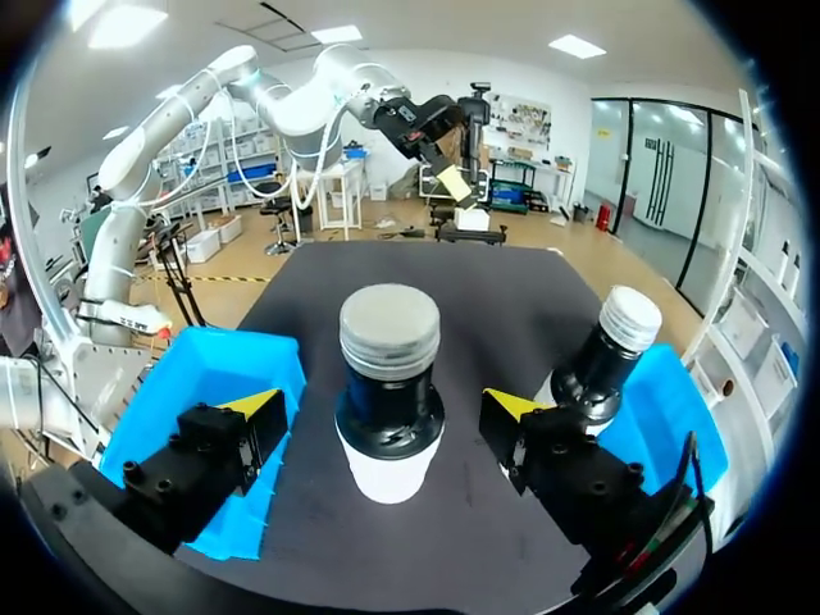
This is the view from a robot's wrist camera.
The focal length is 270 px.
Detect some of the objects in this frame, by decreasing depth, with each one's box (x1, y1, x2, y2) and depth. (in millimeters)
white storage bin: [369, 184, 388, 201], 3737 mm
blue plastic bin: [227, 163, 277, 183], 3489 mm
white box: [237, 140, 256, 158], 3450 mm
white box: [254, 135, 273, 152], 3434 mm
white box: [237, 118, 259, 133], 3220 mm
red fire extinguisher: [596, 204, 611, 231], 3086 mm
white box: [219, 215, 242, 245], 2596 mm
white box: [455, 208, 489, 232], 2335 mm
black stool: [256, 182, 296, 255], 2242 mm
white box: [186, 231, 220, 264], 2190 mm

